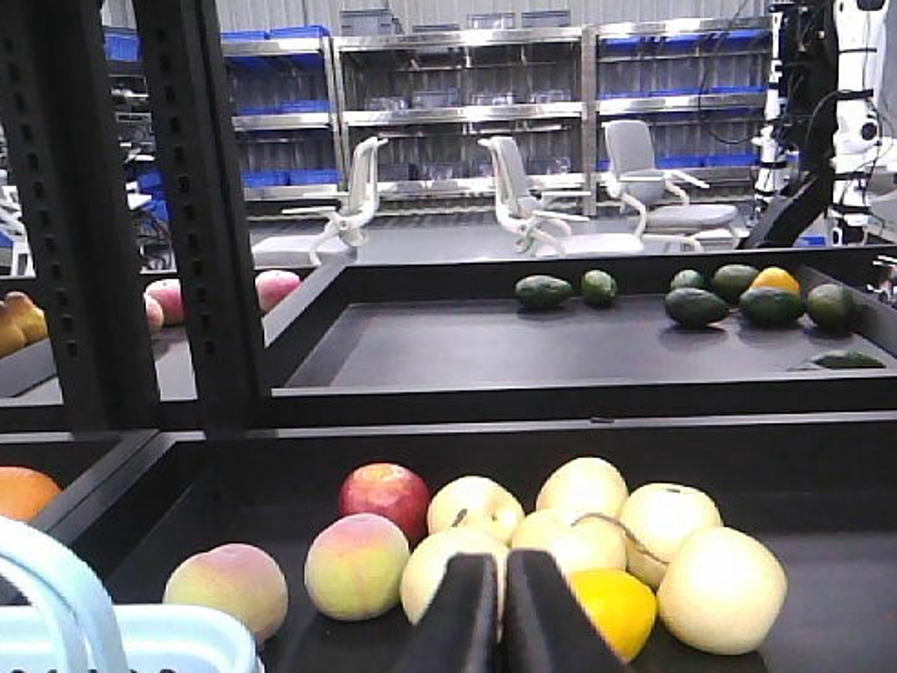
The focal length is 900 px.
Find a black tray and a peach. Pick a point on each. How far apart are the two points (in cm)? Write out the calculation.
Black tray: pixel (422, 343), depth ≈ 132.6 cm
Peach: pixel (358, 557), depth ≈ 63.4 cm
Gap across the image ≈ 18.9 cm
Depth gap = 132.6 - 63.4 = 69.2 cm
Total distance = √(gap across the image² + depth gap²) = √(18.9² + 69.2²) = 71.7 cm
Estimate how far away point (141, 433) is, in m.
0.855
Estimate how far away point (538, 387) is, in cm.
90.5
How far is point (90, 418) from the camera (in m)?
0.870
